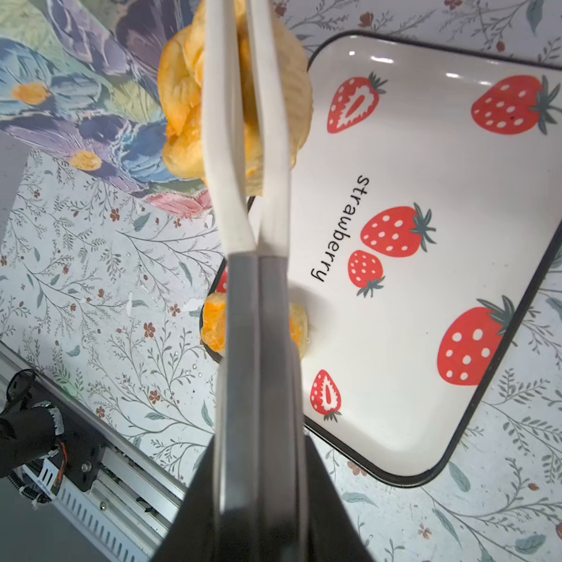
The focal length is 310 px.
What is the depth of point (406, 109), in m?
0.306
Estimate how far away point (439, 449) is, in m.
0.262
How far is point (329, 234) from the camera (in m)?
0.324
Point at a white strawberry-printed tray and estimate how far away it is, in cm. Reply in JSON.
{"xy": [451, 157], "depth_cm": 28.8}
